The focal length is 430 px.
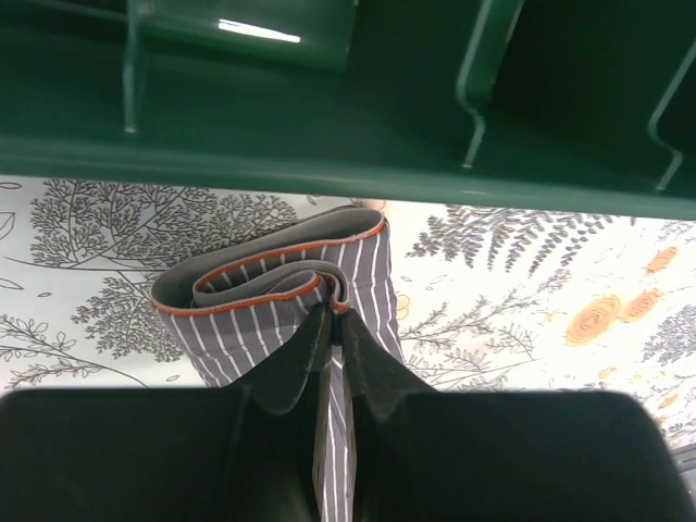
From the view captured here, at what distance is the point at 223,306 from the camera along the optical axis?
13.9 centimetres

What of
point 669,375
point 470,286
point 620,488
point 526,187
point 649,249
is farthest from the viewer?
point 669,375

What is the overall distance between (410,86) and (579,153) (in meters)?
0.05

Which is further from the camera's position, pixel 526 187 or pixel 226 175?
pixel 526 187

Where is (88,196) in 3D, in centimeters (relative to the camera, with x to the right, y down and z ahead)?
(-8.2, -2.2, 13.8)

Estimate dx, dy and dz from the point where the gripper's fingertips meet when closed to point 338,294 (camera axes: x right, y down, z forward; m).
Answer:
(0.001, -0.008, 0.000)

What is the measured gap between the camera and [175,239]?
156mm

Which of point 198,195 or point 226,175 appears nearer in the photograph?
point 226,175

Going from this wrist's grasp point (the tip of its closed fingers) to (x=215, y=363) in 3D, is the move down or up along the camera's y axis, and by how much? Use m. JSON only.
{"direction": "down", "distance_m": 0.019}

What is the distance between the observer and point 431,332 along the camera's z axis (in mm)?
232

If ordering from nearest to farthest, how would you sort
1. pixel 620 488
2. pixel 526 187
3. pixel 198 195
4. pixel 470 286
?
pixel 620 488 < pixel 526 187 < pixel 198 195 < pixel 470 286

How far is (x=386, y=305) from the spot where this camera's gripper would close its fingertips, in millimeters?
49

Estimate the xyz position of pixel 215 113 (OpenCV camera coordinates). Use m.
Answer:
(-0.022, -0.027, 0.077)

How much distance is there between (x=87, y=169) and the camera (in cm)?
5.7

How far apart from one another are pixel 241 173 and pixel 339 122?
0.03m

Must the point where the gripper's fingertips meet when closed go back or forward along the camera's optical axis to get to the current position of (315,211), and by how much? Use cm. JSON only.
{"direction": "forward", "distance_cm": 1.9}

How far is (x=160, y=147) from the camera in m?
0.06

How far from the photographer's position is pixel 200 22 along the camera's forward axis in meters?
0.12

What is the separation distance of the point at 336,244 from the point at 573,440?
13.4cm

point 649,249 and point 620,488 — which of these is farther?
point 649,249

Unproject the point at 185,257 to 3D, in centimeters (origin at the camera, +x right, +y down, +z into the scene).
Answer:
(-5.8, -0.3, 16.1)

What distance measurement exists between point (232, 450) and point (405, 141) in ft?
0.22

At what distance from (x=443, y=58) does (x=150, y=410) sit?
0.282ft

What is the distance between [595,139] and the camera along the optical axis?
0.392 ft

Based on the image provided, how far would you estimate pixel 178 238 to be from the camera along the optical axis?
15.6 cm

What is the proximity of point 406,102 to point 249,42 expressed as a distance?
5.7cm

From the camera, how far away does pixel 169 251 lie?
158 mm
